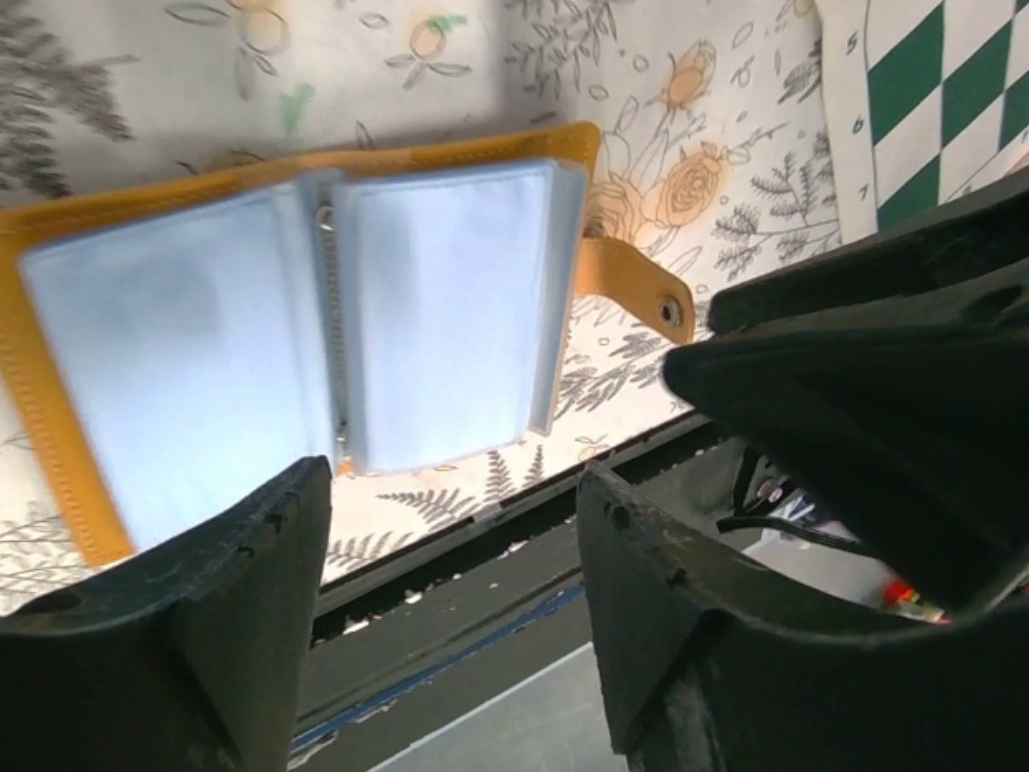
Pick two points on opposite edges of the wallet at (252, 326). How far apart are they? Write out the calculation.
True size: about 14.9 cm
Endpoints: (11, 397), (580, 230)
Size in the image = sqrt((580 - 11)^2 + (397 - 230)^2) = 593 px
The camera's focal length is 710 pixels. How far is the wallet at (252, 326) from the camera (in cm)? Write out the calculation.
Depth = focal length * true size / size in the image = 710 * 14.9 / 593 = 17.8 cm
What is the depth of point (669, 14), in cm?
19.8
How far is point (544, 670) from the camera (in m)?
0.397
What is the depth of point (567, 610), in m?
0.369
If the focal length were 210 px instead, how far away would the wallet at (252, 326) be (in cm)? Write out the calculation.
Depth = focal length * true size / size in the image = 210 * 14.9 / 593 = 5.3 cm
